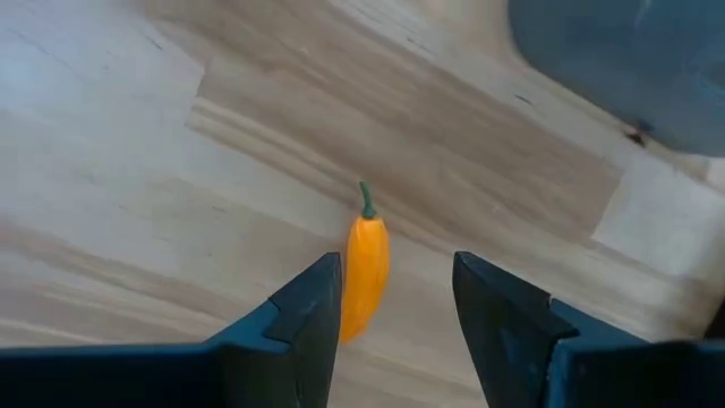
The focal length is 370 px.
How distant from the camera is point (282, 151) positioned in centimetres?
13.2

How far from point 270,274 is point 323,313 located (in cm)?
7.0

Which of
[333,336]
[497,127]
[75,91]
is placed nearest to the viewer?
[333,336]

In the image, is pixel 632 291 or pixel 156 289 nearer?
pixel 156 289

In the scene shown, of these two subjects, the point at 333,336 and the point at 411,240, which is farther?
the point at 411,240

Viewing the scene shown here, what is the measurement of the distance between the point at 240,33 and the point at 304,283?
0.091 metres

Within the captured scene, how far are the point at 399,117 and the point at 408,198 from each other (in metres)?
0.031

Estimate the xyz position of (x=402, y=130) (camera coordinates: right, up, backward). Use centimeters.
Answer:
(1.3, 2.8, -13.9)

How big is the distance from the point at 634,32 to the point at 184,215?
15.7cm

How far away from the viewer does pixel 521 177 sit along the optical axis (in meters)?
0.152

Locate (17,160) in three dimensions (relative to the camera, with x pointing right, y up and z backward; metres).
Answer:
(-0.113, 0.014, -0.117)

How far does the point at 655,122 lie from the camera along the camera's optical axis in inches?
5.88

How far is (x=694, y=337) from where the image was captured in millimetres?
184

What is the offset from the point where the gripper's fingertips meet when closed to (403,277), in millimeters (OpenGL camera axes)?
(3, -11, -40)

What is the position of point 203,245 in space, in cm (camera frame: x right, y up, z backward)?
(-6.0, -1.4, -13.2)

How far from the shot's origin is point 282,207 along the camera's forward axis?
136 mm

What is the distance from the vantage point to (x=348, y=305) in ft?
0.460

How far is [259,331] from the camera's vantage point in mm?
60

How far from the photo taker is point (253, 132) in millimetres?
129

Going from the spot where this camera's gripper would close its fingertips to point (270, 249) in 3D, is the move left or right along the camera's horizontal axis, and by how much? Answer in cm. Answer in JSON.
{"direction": "left", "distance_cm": 4.8}

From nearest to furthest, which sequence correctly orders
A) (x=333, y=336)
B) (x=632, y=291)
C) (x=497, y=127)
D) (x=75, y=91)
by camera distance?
(x=333, y=336), (x=75, y=91), (x=497, y=127), (x=632, y=291)

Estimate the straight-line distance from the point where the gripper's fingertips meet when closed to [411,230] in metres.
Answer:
0.039

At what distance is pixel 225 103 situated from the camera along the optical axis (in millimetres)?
126

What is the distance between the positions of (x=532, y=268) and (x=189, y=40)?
0.159 meters

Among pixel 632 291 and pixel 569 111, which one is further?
pixel 632 291

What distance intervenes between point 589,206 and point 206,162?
0.158m

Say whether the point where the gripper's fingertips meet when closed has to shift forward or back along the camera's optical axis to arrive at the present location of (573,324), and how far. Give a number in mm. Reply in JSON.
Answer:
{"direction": "back", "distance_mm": 45}
